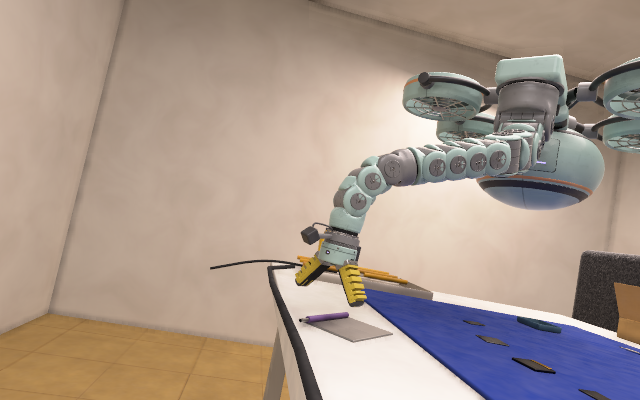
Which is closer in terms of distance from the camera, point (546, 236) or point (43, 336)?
point (43, 336)

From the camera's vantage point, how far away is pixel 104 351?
218.2 cm

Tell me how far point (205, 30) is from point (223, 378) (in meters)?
2.35

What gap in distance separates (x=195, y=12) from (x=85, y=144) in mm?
1221

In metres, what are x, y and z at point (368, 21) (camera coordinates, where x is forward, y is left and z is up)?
(3.043, -0.379, 1.396)

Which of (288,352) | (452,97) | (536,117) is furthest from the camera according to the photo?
(452,97)

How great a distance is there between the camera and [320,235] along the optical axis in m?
0.70

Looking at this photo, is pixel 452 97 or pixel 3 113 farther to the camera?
pixel 3 113

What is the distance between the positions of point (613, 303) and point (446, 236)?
1.30 metres

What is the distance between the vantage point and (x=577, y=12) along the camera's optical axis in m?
2.51

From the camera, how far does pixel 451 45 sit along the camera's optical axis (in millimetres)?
3144

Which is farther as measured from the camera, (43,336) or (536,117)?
(43,336)

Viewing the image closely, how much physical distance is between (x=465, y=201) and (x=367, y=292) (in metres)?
2.19

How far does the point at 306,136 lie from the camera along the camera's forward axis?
9.608 feet

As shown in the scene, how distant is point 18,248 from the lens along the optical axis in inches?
83.92

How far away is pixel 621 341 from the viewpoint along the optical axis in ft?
4.20

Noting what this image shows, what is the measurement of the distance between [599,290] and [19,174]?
2993mm

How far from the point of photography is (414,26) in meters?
3.04

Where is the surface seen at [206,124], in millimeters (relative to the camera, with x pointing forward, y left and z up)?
(2819, 822, 547)

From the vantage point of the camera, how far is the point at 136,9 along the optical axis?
2778 millimetres

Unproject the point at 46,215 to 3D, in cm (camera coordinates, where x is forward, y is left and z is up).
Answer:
(234.2, 164.6, -9.3)

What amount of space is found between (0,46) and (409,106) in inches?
69.75

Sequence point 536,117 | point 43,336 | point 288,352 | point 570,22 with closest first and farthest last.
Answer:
point 288,352 < point 536,117 < point 43,336 < point 570,22
